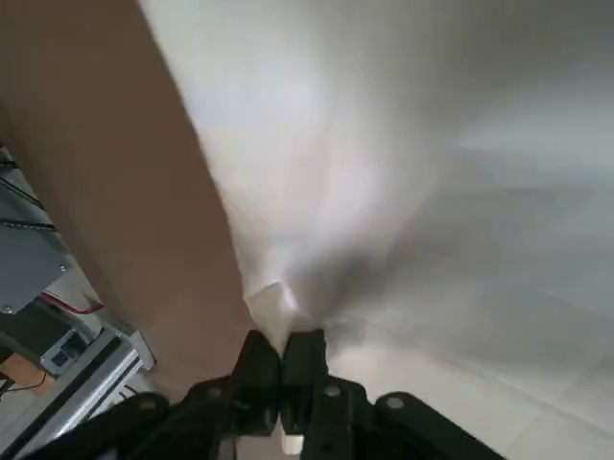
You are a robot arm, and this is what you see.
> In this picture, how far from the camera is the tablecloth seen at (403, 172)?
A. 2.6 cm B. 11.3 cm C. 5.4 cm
B
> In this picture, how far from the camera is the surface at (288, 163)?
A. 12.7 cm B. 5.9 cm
A
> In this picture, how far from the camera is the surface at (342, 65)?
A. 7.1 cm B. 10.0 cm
B
